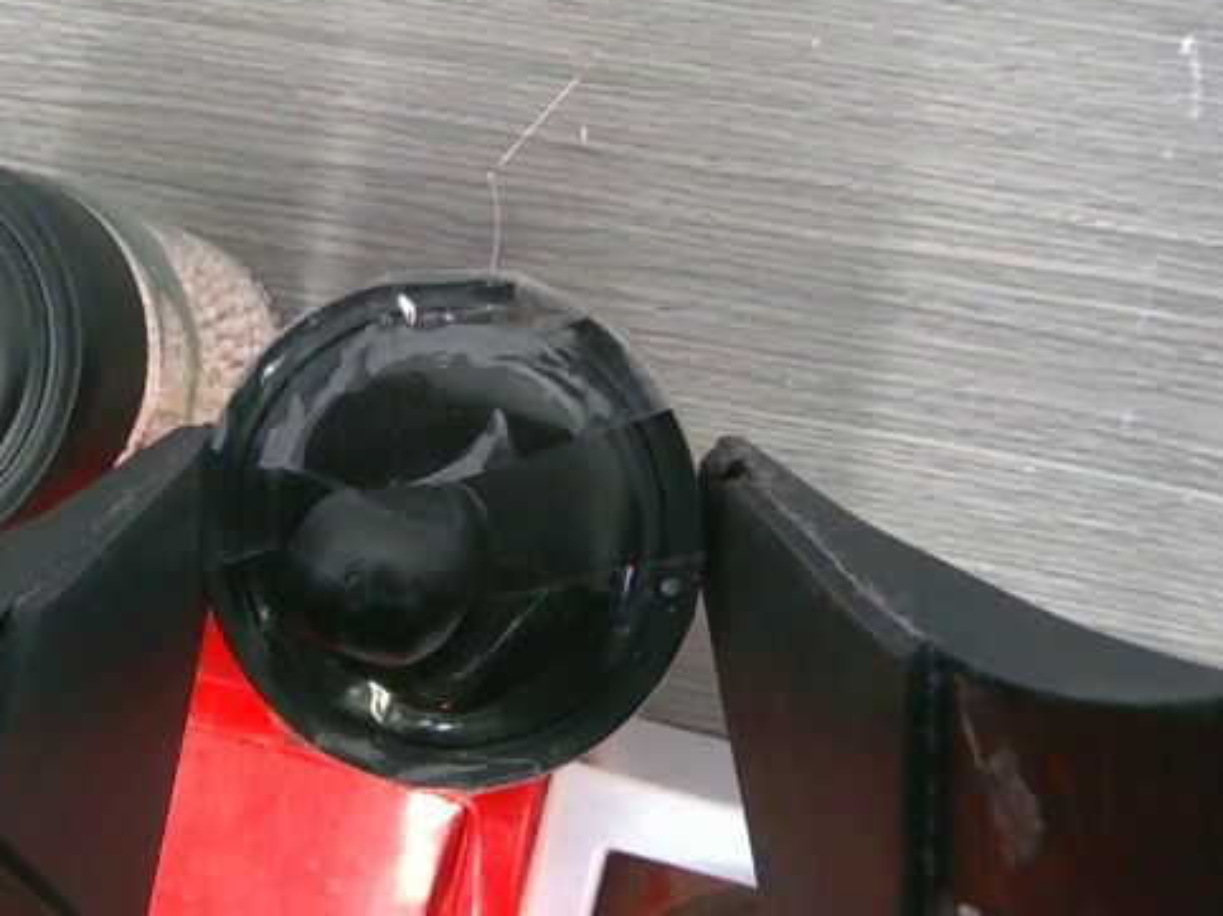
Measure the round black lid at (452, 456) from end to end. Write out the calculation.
Physical size ≈ 6.1 cm
Opposite edges: (452, 275), (452, 785)
Size in the image = 785 − 275 = 510 px
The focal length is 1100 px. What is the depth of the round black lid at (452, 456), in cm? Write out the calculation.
Depth = focal length × physical size ÷ size in the image = 1100 × 6.1 ÷ 510 = 13.2 cm
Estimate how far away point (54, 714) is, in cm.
9.0
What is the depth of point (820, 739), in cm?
9.5
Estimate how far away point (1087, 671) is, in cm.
6.7
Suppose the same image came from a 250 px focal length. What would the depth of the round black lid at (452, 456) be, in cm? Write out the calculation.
Depth = focal length × physical size ÷ size in the image = 250 × 6.1 ÷ 510 = 3.0 cm
